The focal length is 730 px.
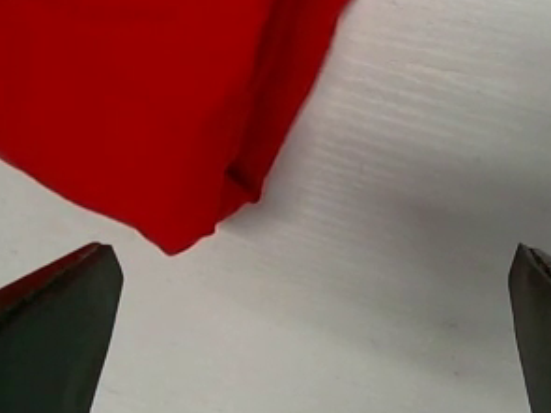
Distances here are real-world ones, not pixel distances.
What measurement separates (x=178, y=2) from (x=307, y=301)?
0.13 metres

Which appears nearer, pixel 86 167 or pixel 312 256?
pixel 86 167

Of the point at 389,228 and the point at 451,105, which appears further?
the point at 389,228

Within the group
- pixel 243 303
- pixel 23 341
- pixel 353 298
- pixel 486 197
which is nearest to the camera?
pixel 23 341

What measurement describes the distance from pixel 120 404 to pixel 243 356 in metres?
0.08

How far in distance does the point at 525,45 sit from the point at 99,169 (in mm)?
155

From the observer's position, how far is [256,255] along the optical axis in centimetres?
30.7

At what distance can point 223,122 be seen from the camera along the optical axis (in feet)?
0.80

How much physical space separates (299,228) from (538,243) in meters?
0.09

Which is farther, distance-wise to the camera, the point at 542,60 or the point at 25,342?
the point at 542,60

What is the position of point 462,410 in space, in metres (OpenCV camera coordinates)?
(0.076, 0.083, 0.294)

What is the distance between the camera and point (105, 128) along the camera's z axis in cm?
26.3

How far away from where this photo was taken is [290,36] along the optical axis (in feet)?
0.85

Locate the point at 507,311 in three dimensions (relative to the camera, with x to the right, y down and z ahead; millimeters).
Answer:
(89, 40, 274)

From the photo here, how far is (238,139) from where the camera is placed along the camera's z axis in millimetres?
252

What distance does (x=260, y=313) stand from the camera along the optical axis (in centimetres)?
31.5

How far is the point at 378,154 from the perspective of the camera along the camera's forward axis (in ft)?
0.90

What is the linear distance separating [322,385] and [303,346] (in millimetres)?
19

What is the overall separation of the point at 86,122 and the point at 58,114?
0.046 feet

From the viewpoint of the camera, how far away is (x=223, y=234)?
31.1 centimetres

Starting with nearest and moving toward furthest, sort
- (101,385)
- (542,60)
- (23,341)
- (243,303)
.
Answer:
(23,341) < (542,60) < (243,303) < (101,385)

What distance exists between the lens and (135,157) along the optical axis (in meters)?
0.25

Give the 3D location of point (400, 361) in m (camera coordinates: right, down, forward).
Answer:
(0.051, 0.063, 0.297)
